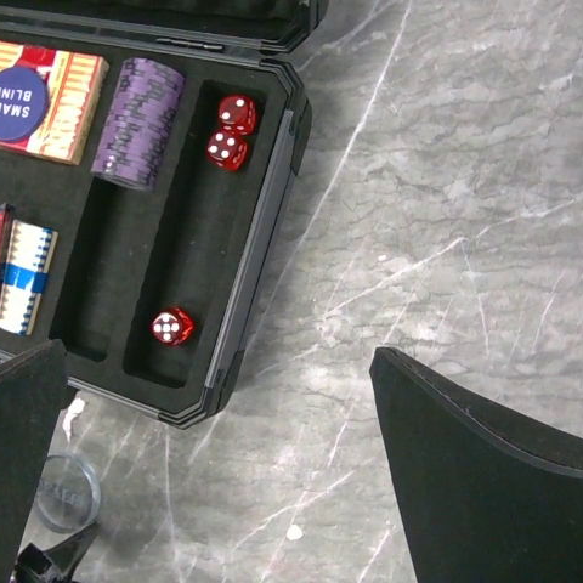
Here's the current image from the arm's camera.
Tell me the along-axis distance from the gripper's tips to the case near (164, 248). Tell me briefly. Approximately 135mm.
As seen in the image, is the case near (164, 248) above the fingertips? Yes.
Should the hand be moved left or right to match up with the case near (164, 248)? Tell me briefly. Going by the photo, left.
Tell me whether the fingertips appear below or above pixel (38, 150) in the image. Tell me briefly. The fingertips appear below pixel (38, 150) in the image.
